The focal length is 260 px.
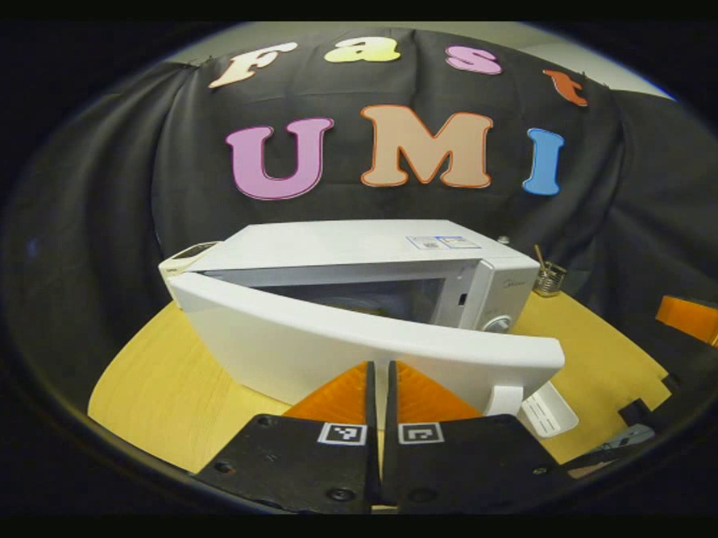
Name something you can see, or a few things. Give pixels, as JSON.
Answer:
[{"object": "white microwave", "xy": [352, 248]}]

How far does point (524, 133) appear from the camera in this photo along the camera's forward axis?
53.0cm

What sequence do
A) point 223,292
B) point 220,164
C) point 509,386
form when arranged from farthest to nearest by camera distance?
point 220,164
point 223,292
point 509,386

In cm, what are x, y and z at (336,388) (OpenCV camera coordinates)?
(-1.2, 6.6, 11.4)

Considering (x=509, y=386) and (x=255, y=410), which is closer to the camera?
(x=509, y=386)

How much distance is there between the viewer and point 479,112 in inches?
21.22

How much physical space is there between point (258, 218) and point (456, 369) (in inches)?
27.51

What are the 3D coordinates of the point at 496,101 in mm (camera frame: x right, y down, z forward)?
(377, -553, 509)

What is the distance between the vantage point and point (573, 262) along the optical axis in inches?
26.16

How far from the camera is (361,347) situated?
153 mm

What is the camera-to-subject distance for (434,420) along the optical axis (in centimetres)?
8.3

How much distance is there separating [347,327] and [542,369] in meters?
0.13

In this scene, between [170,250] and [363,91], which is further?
[170,250]

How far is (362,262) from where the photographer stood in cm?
23.8

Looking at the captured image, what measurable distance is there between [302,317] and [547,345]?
0.545 feet

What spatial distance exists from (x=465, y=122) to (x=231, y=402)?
864mm

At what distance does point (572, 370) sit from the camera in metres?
0.31

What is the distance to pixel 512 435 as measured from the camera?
59mm
